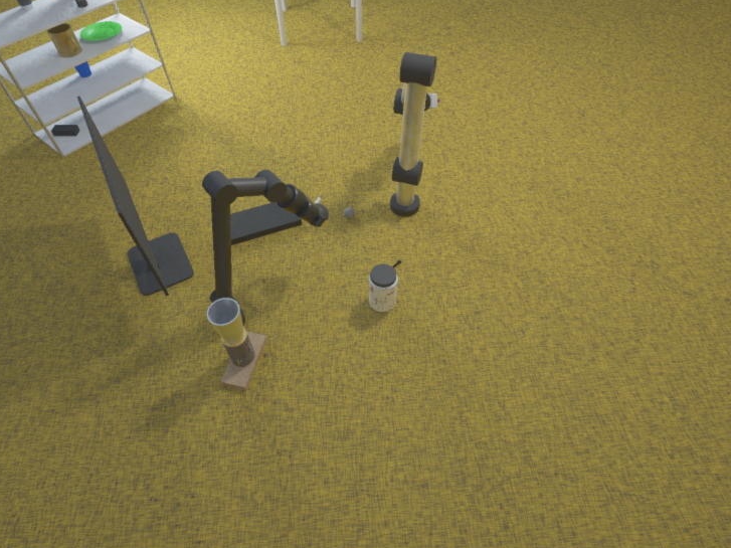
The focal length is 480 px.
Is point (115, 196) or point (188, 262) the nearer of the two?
point (115, 196)

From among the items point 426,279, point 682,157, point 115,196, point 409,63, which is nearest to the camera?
point 115,196

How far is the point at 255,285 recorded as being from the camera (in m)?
1.514

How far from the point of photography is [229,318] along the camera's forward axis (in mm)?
1227

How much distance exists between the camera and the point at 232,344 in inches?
48.23

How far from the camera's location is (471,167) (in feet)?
6.031

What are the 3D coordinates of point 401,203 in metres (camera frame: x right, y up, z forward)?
(0.124, 0.243, 1.663)

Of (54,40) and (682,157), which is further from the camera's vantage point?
(682,157)

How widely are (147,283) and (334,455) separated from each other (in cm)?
80.1

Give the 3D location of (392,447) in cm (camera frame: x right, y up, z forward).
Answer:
(6.7, -43.3, 121.1)

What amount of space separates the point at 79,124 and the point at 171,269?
0.972 meters

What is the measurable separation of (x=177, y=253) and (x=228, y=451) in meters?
0.689

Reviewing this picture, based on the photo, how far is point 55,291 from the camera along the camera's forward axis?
1505 mm

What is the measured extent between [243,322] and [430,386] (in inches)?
22.37

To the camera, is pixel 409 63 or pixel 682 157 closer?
pixel 409 63

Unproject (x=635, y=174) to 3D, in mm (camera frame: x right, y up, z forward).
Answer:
(1009, 372, 1807)

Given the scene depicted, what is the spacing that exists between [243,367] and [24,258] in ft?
2.922

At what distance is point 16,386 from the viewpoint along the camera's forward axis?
1.314 m

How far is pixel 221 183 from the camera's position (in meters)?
1.051

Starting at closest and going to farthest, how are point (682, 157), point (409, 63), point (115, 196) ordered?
point (115, 196) → point (409, 63) → point (682, 157)

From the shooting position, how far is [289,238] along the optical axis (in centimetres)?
162.8

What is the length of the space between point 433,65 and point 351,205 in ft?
1.887

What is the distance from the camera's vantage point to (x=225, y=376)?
1306mm
